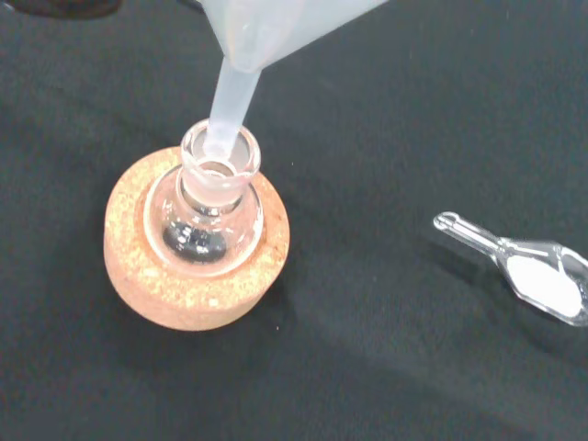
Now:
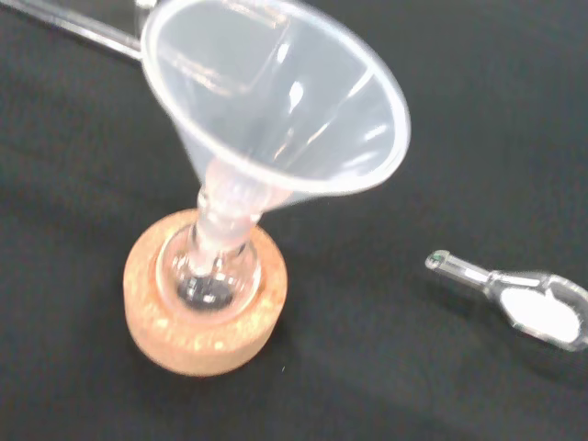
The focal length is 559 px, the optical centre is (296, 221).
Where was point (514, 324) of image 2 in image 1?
[519, 295]
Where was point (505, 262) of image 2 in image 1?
[512, 227]
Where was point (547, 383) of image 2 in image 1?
[545, 357]
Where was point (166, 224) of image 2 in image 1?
[156, 160]
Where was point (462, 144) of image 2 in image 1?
[476, 96]
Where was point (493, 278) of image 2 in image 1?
[502, 245]
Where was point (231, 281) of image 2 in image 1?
[228, 230]
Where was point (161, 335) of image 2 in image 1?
[148, 287]
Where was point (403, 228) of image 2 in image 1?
[410, 183]
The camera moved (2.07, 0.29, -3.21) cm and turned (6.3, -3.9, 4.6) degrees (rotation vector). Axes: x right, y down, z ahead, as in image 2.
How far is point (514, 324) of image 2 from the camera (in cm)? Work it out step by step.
Same point in image 1: (519, 295)
Lens distortion: small
Without the rotation = (519, 295) rotated by (-6.3, 3.9, -4.6) degrees = (577, 341)
Parallax in x = 577 - 514 = 63 px
Pixels from centre = 577 - 296 = 281 px
Depth = (focal length * move right - pixels from centre * move ahead) / parallax = (559 * 2.07 - 281 * (-3.21)) / 63 = (1157.13 - (-902.01)) / 63 = 2059.14 / 63 = 32.7 cm
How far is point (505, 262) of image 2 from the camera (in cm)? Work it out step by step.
Same point in image 1: (512, 227)
Lens distortion: small
Without the rotation = (512, 227) rotated by (-6.3, 3.9, -4.6) degrees = (561, 270)
Parallax in x = 561 - 505 = 56 px
Pixels from centre = 561 - 296 = 265 px
Depth = (focal length * move right - pixels from centre * move ahead) / parallax = (559 * 2.07 - 265 * (-3.21)) / 56 = (1157.13 - (-850.65)) / 56 = 2007.78 / 56 = 35.9 cm
